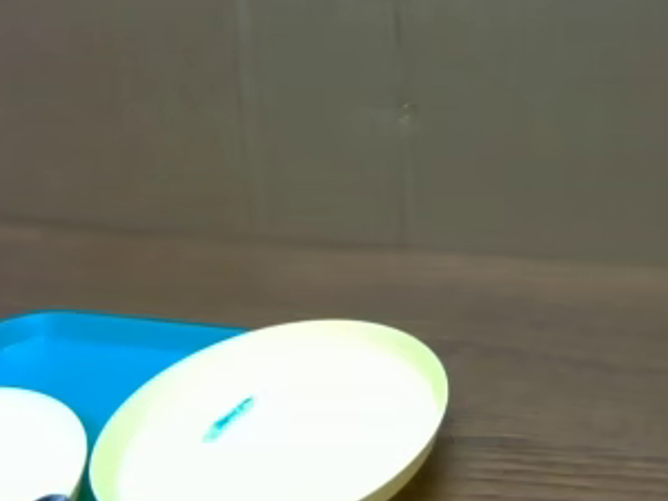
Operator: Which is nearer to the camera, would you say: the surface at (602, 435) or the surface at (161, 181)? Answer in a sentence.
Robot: In the depth comparison of the surface at (602, 435) and the surface at (161, 181), the closer one is the surface at (602, 435).
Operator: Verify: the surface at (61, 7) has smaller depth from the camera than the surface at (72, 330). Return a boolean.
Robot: False
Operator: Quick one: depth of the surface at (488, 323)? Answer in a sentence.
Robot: The estimated depth of the surface at (488, 323) from the camera is 514 millimeters.
